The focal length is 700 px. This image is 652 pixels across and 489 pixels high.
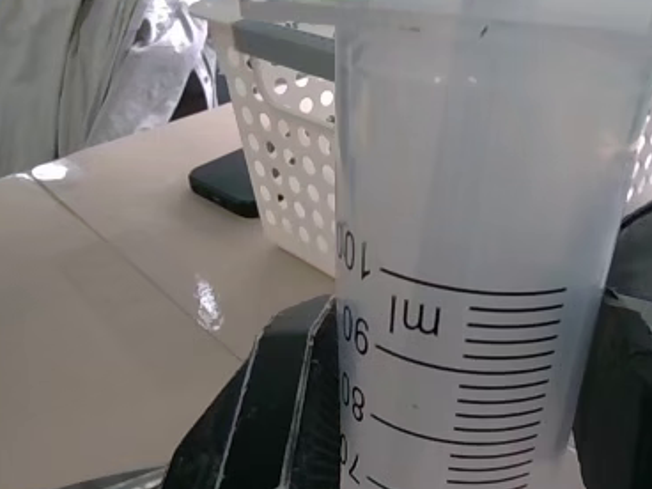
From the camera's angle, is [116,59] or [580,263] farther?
[116,59]

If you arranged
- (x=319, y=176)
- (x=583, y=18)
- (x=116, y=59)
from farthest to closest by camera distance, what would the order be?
(x=116, y=59) → (x=319, y=176) → (x=583, y=18)

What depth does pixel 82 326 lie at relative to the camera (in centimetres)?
35.3

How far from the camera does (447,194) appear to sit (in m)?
0.07

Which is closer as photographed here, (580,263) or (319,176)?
(580,263)

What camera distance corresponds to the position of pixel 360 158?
0.08 m

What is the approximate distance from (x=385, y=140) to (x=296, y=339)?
0.03m

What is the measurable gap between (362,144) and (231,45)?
0.25m

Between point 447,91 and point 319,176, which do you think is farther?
point 319,176

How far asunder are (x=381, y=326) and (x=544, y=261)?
2.0cm

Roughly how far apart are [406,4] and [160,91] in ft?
2.51

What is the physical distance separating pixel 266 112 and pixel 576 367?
0.26m

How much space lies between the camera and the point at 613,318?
81 mm

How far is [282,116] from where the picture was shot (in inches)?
12.60

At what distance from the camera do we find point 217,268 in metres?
0.38

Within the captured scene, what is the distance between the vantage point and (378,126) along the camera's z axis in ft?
0.25

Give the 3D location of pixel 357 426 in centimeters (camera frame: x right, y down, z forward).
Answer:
(0.4, 2.3, 9.0)

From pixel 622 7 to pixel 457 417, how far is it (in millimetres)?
49

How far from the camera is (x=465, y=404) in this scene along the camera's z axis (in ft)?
0.27

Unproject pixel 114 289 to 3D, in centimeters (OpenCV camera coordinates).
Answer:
(-11.0, 2.4, 37.8)

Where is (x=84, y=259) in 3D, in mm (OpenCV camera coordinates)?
(-136, 9, 408)

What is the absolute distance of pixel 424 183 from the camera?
0.247ft

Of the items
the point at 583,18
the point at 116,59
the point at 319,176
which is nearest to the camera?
the point at 583,18
